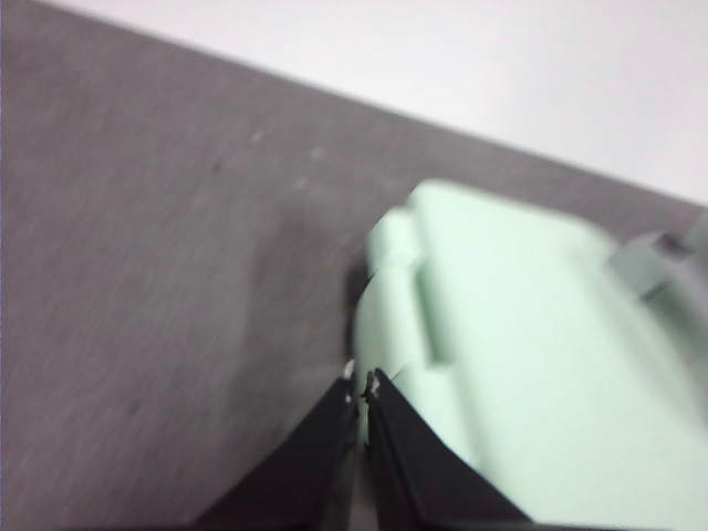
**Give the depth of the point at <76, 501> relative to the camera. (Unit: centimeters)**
21.0 centimeters

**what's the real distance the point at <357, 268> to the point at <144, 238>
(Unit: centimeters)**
15.7 centimeters

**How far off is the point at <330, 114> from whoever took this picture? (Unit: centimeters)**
63.0 centimeters

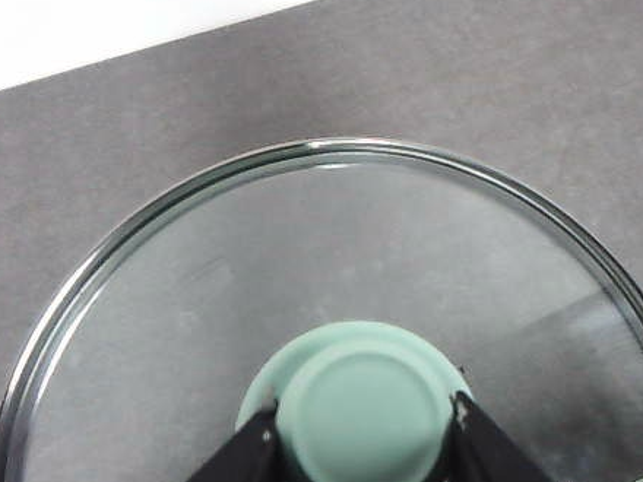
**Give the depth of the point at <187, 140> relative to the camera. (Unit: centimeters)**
44.5 centimeters

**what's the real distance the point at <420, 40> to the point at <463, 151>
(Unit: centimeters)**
9.5 centimeters

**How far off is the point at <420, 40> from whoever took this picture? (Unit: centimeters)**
47.1 centimeters

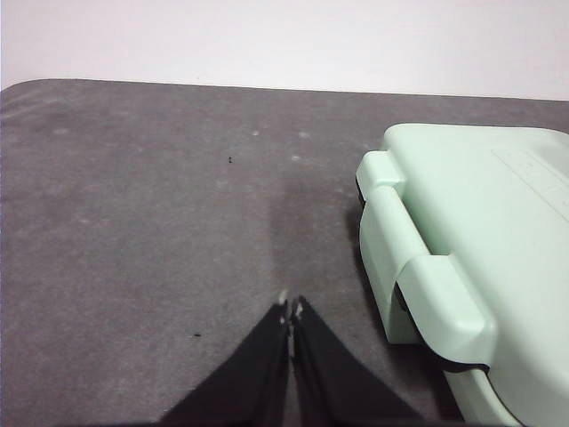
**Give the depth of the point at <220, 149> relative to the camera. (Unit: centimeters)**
47.2 centimeters

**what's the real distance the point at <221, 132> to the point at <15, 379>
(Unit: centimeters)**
35.9 centimeters

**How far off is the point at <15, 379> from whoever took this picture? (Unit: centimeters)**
21.8 centimeters

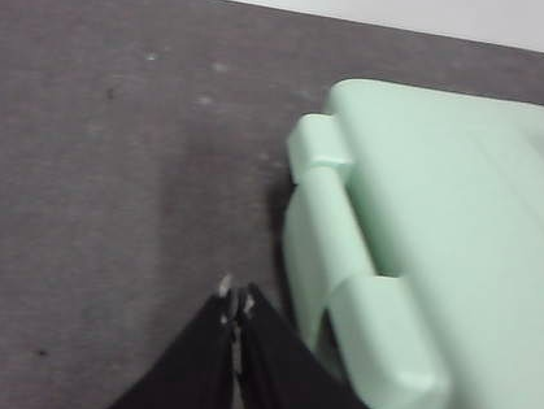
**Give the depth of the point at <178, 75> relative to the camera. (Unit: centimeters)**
49.9 centimeters

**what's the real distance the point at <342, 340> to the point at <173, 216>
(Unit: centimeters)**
15.8 centimeters

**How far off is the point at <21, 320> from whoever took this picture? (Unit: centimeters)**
26.7 centimeters

